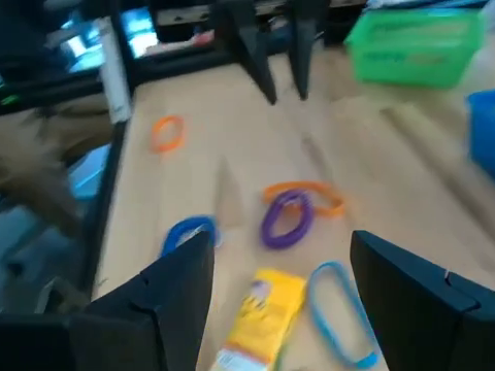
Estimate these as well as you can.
Which is nearer the fingertip pads, the purple coil or the yellow box at pixel 272,303?
(A) the purple coil (B) the yellow box
(B) the yellow box
Aligning with the green basket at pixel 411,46. Lateral correction? Vertical correction?
(A) right: 6.8 inches / up: 2.8 inches (B) left: 6.8 inches / down: 2.8 inches (C) right: 6.8 inches / down: 2.8 inches (D) left: 6.8 inches / up: 2.8 inches
(A) right: 6.8 inches / up: 2.8 inches
Given the gripper's current pointing direction, how far ahead of the fingertips is the green basket?
(A) 13.2 inches (B) 9.0 inches
(A) 13.2 inches
